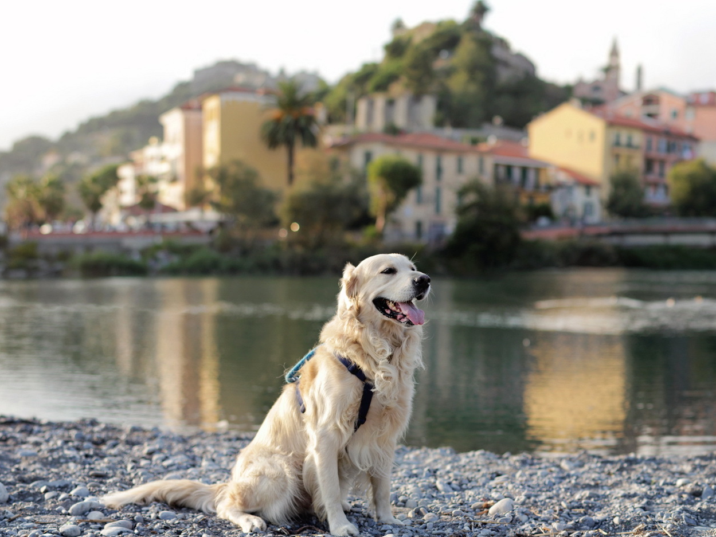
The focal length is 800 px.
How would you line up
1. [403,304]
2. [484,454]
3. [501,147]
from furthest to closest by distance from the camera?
[501,147], [484,454], [403,304]

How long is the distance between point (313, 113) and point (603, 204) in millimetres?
30149

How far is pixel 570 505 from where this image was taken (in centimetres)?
578

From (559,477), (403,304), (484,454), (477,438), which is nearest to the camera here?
(403,304)

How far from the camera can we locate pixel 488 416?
12722mm

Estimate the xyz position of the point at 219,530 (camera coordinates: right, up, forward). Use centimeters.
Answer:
(-83, -158, 482)

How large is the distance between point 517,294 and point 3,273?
3575 cm

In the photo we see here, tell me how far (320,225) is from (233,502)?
51.6 metres

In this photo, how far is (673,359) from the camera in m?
19.4

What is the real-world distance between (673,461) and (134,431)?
613 cm

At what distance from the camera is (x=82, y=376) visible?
16.3 metres

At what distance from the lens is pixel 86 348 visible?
2044 cm

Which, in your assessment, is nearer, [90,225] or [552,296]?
[552,296]

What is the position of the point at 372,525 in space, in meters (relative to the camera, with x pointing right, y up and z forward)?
(0.09, -1.64, 5.07)

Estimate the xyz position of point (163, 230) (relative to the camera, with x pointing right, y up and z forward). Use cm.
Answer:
(-1519, 295, 6269)

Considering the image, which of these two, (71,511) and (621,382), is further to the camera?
(621,382)

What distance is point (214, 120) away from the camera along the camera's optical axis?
75.3 meters

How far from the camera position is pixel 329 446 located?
15.7 ft

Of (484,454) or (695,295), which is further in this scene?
(695,295)

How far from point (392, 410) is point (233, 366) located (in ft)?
43.9

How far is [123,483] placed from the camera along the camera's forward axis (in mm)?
6344

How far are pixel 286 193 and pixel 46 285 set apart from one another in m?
19.2

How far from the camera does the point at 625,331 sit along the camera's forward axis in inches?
980
